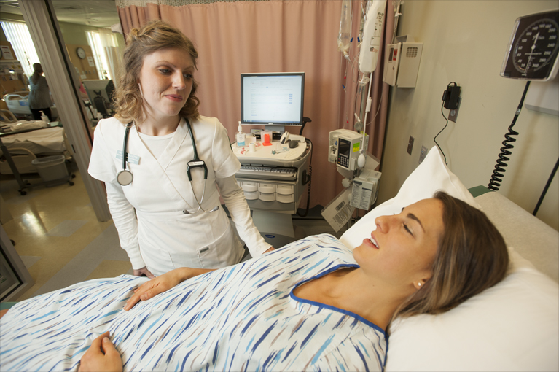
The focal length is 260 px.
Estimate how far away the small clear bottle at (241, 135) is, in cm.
206.8
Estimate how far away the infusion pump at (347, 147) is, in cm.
169.3
